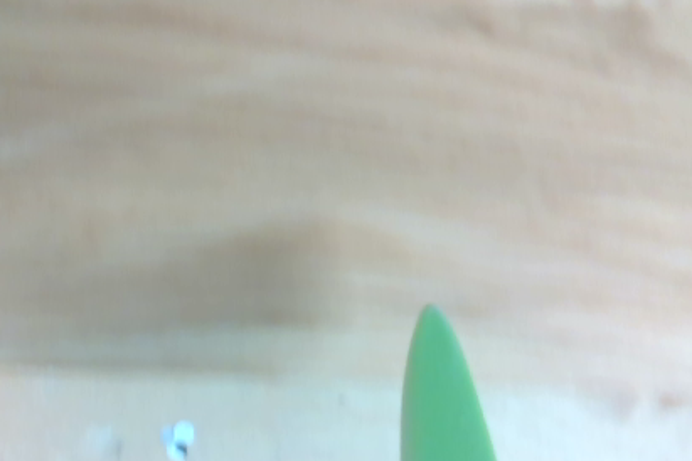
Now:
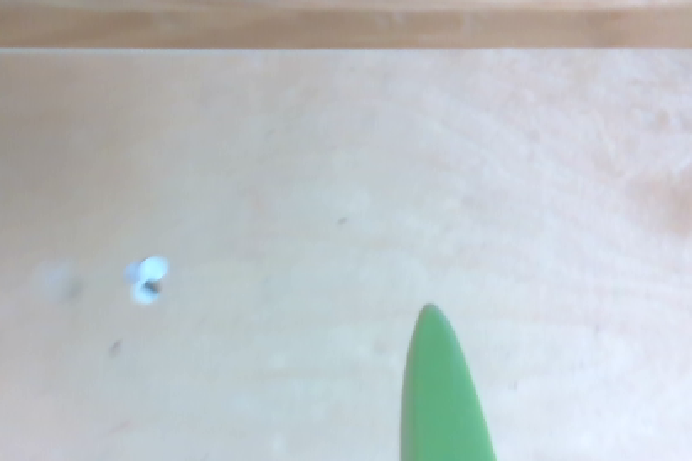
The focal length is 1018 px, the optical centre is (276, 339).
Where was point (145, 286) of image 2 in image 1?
[177, 446]
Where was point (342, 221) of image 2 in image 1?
[343, 395]
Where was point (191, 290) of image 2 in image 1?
[216, 448]
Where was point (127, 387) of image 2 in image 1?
out of view
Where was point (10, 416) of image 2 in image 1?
out of view
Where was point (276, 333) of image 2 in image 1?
out of view
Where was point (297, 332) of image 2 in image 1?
out of view
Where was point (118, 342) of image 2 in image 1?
out of view
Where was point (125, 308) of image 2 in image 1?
out of view
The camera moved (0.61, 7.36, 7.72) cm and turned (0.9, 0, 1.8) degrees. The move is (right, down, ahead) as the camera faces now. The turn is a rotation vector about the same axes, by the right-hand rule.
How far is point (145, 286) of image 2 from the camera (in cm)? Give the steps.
Same point in image 1: (177, 446)
Lens distortion: small
Without the rotation = (177, 446) rotated by (-0.9, 0, -1.8) degrees = (180, 465)
Disparity in y = 465 - 286 = 179 px
Pixels from centre = 465 - 339 = 126 px
Depth = (focal length × move down - pixels from centre × move ahead) / disparity = (1018 × 7.36 - 126 × 7.72) / 179 = (7492.48 - 972.72) / 179 = 6519.76 / 179 = 36.4 cm
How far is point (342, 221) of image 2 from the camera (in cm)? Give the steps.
Same point in image 1: (343, 395)
Lens distortion: small
Without the rotation = (343, 395) rotated by (-0.9, 0, -1.8) degrees = (345, 409)
Disparity in y = 409 - 221 = 188 px
Pixels from centre = 409 - 339 = 70 px
Depth = (focal length × move down - pixels from centre × move ahead) / disparity = (1018 × 7.36 - 70 × 7.72) / 188 = (7492.48 - 540.4) / 188 = 6952.08 / 188 = 37.0 cm
